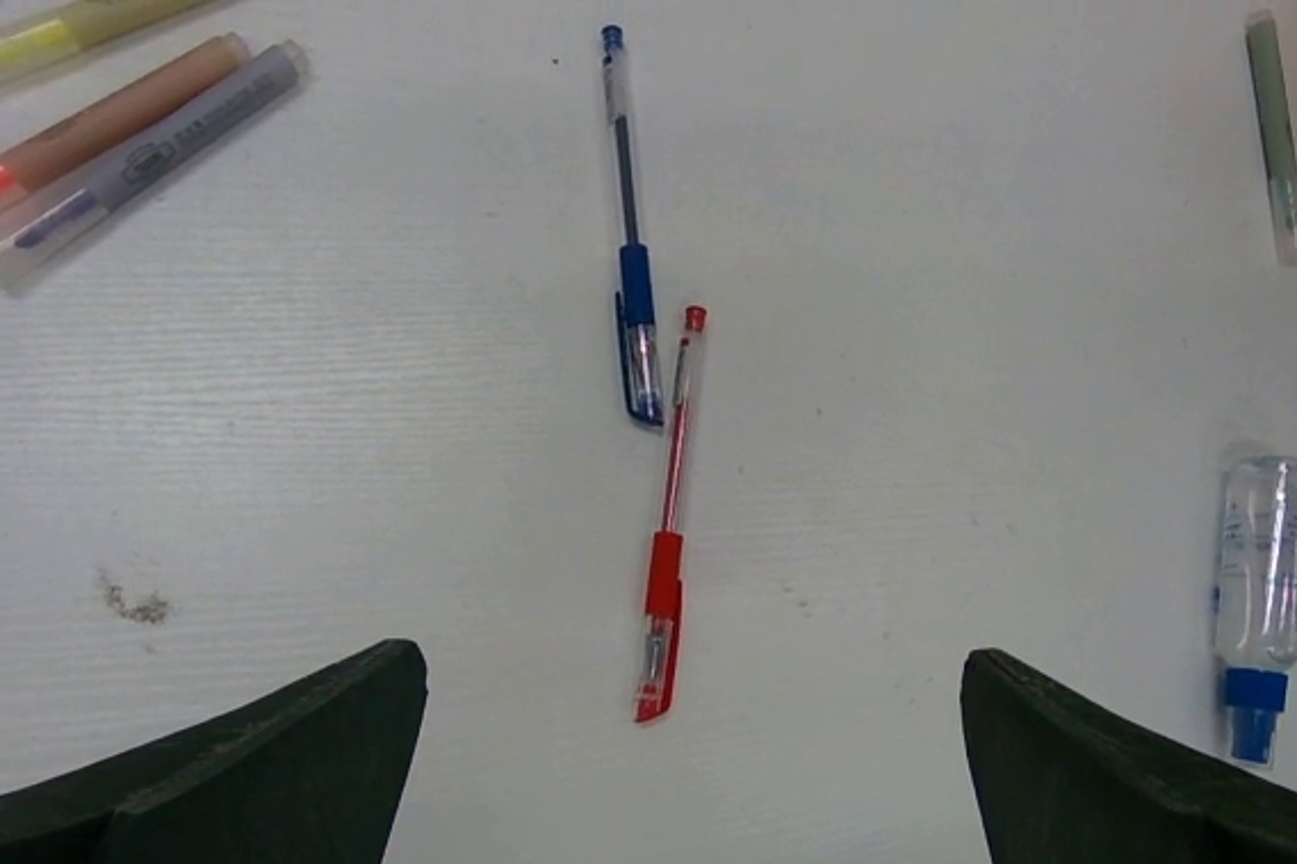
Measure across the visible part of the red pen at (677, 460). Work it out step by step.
Physical size: about 14.6 cm
Opposite edges: (654, 718), (691, 309)
Apparent size = sqrt((691 - 654)^2 + (718 - 309)^2) = 411 px
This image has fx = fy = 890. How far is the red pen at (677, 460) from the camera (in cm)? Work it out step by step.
Depth = focal length * physical size / apparent size = 890 * 14.6 / 411 = 31.6 cm
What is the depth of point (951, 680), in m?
0.34
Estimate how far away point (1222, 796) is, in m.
0.08
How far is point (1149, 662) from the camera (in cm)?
37.0
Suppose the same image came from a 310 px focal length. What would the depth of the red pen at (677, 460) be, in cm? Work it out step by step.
Depth = focal length * physical size / apparent size = 310 * 14.6 / 411 = 11.0 cm
